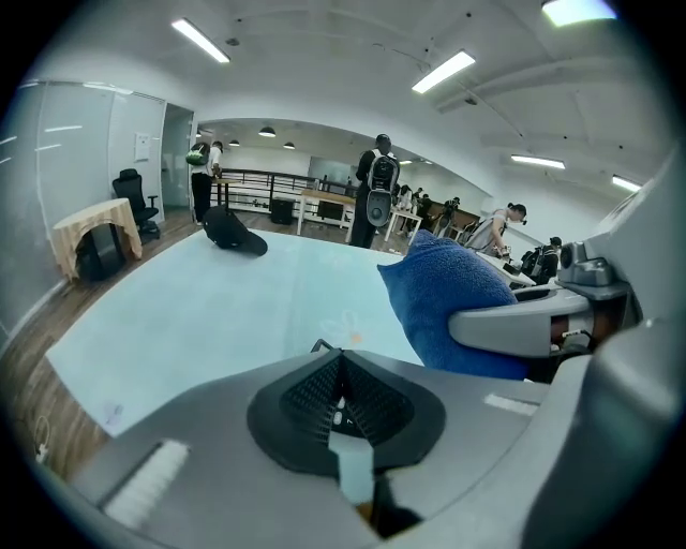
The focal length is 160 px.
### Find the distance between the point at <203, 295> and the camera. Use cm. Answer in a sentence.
It's about 29.8 cm away.

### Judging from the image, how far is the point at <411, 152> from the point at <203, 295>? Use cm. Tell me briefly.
429.2 cm

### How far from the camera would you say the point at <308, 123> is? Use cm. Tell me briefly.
Depth: 262.1 cm.

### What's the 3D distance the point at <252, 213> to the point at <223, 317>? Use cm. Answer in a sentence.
I'd say 368.0 cm.

